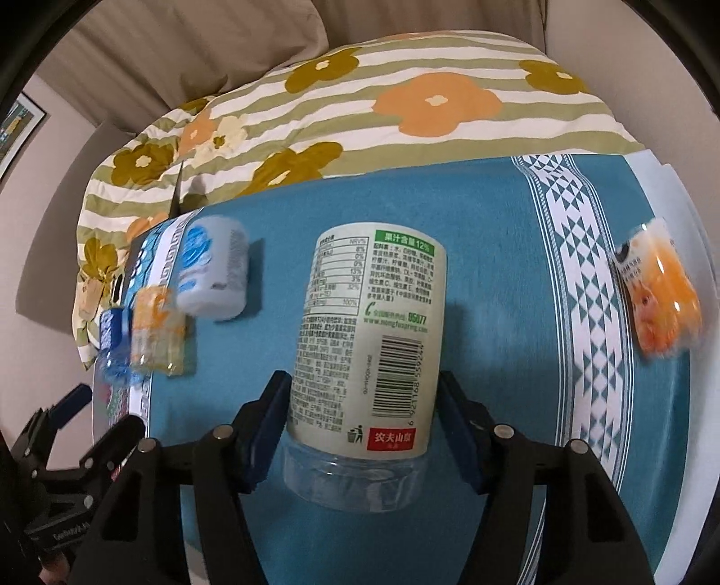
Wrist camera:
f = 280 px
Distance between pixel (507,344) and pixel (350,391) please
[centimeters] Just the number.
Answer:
12
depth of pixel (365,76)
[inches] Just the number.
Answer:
22
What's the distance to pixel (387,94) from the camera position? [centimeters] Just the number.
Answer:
53
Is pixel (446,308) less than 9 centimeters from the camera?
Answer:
Nope
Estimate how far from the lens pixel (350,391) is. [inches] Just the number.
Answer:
3
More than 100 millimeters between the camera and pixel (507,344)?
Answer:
Yep
